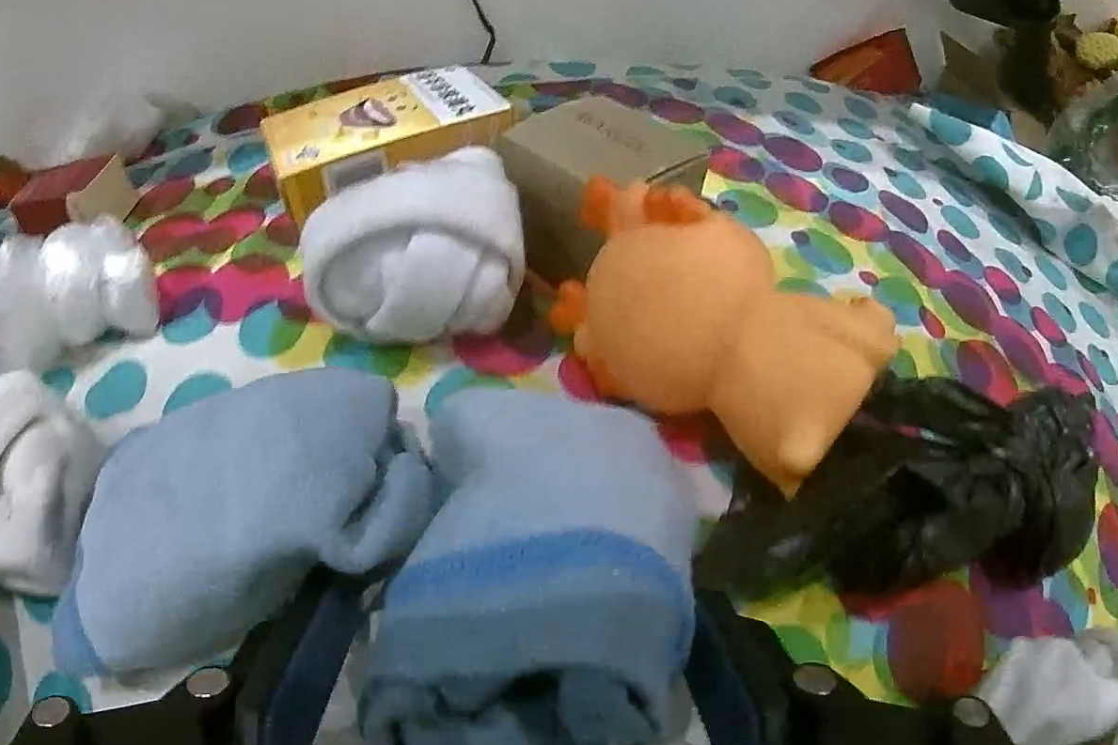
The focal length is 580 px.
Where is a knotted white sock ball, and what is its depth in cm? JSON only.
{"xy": [417, 259], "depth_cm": 12.9}
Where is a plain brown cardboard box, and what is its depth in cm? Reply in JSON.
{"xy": [609, 156], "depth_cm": 14.1}
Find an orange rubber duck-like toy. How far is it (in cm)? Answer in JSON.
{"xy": [722, 334], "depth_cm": 11.3}
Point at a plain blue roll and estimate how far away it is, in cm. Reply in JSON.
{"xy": [233, 522], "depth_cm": 9.1}
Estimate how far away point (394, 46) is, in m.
0.25
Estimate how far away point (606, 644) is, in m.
0.07
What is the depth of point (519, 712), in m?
0.08
